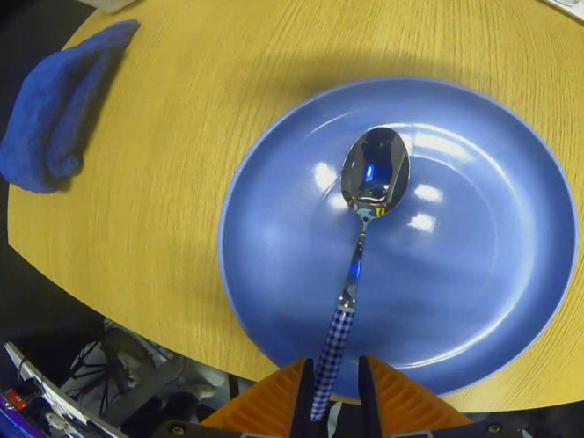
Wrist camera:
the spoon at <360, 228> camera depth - 15.9cm
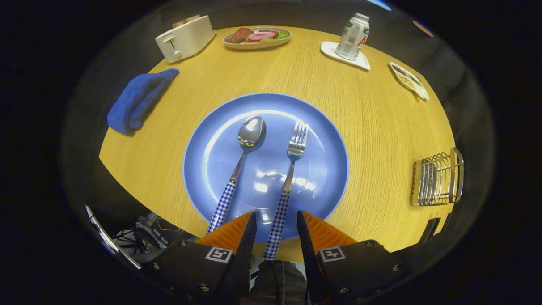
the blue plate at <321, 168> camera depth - 17.9cm
